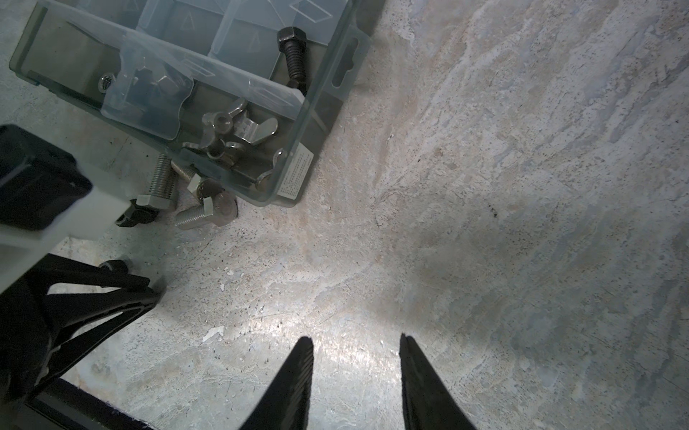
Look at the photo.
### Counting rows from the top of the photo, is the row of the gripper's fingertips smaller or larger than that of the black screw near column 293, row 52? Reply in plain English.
The row number is larger for the gripper's fingertips.

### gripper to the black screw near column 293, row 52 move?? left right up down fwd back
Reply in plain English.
0.044 m to the left, 0.107 m up and 0.161 m forward in the hand's frame.

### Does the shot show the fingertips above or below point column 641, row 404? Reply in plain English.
In the shot, the fingertips are above point column 641, row 404.

